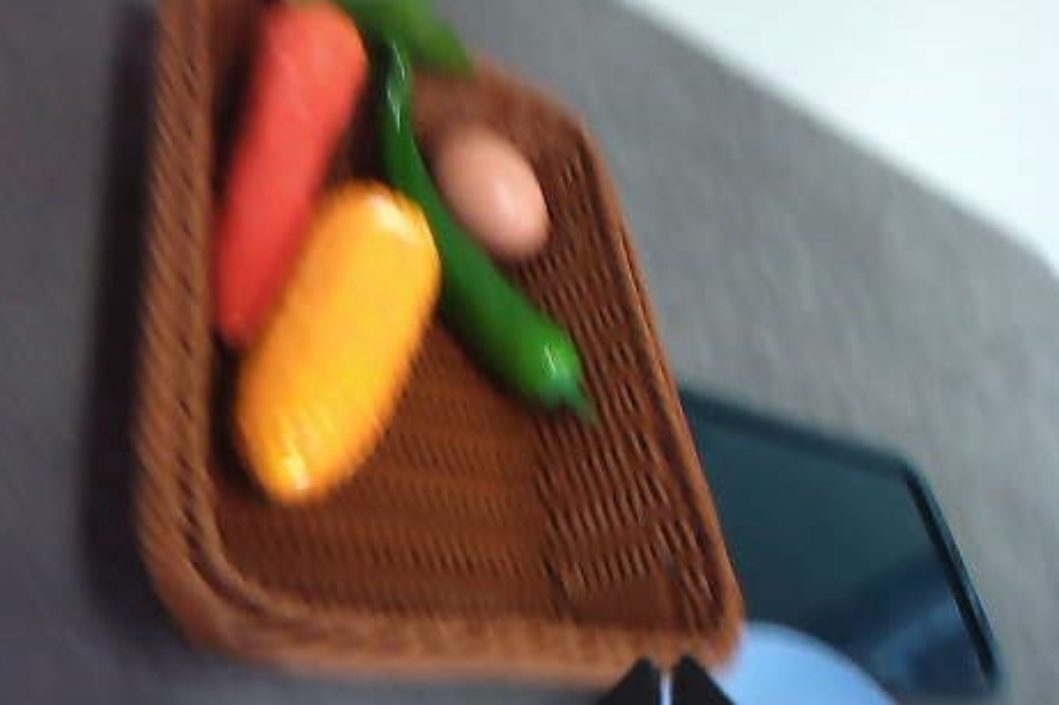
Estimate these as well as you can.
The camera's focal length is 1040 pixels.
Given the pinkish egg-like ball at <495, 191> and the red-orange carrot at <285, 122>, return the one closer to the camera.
The red-orange carrot
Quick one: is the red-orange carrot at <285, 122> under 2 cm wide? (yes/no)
No
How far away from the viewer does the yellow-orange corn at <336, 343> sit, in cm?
32.2 cm
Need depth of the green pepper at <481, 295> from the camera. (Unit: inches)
16.4 in
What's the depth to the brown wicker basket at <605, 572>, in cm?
38.4 cm
